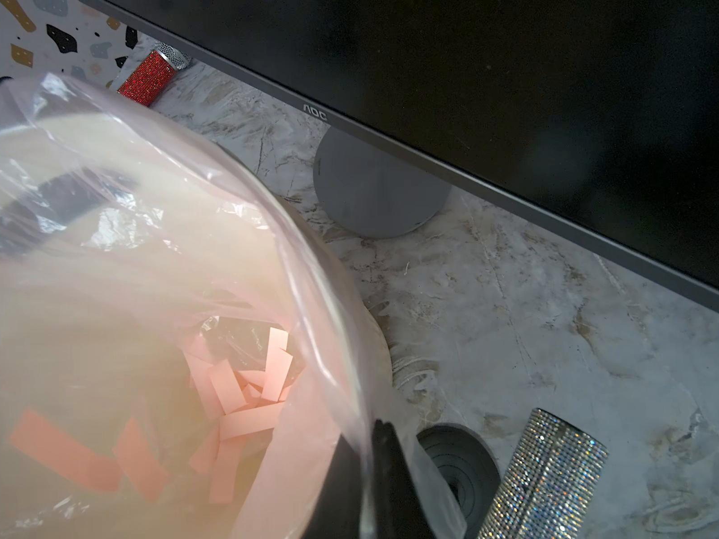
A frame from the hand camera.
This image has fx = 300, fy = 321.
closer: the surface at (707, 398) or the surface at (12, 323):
The surface at (12, 323)
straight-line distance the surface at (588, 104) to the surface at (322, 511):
16.9 cm
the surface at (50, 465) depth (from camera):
19.6 cm
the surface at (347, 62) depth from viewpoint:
18.6 cm
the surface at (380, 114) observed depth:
20.0 cm
